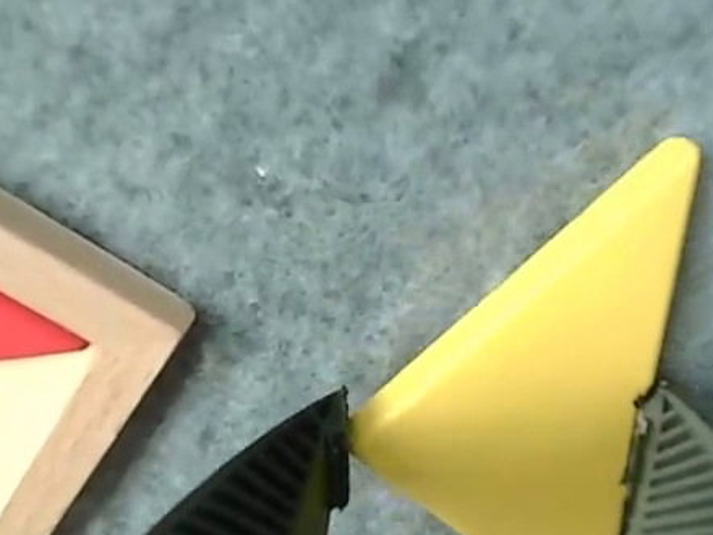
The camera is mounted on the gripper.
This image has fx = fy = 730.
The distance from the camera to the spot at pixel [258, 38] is 10.2 cm.
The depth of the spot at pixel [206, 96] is 10.6 cm.
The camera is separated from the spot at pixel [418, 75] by 10.2 cm.
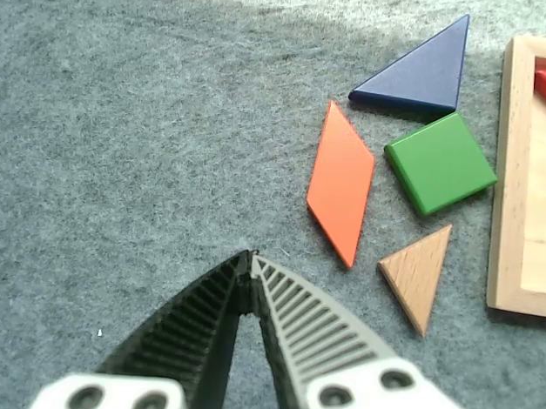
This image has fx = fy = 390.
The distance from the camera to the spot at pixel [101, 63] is 20.0 cm.
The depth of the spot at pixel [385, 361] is 7.8 cm.
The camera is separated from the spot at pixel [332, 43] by 19.2 cm.
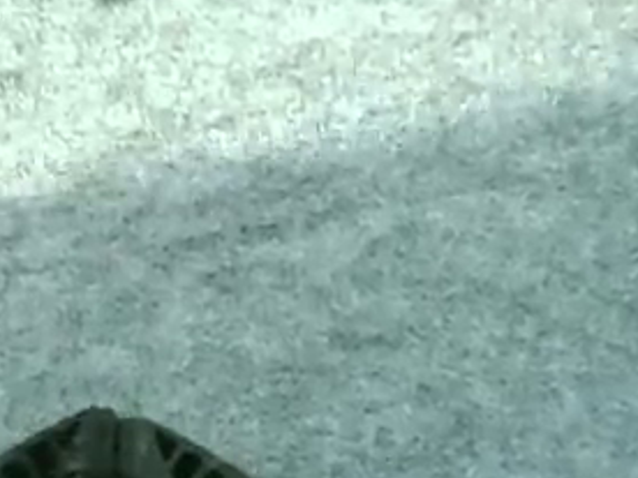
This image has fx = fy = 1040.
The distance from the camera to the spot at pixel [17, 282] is 17.3 cm.
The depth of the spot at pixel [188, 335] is 17.3 cm.
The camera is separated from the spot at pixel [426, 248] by 18.1 cm.
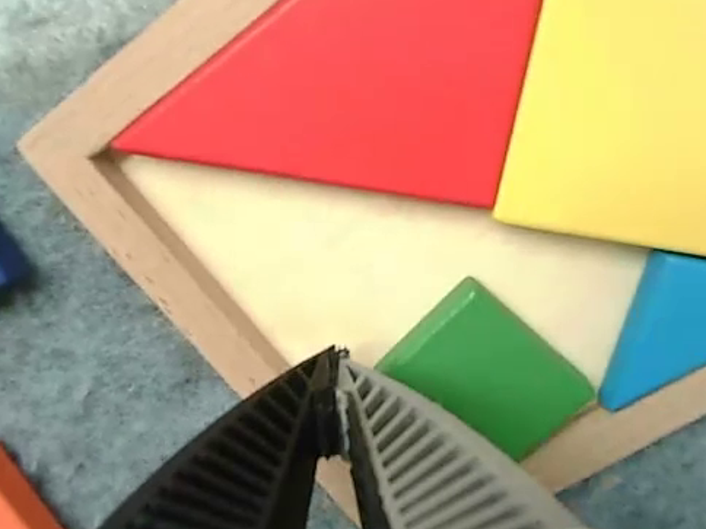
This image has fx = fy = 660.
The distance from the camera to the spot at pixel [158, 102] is 11.5 cm.
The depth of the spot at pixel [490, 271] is 13.0 cm.
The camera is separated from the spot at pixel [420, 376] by 12.9 cm.
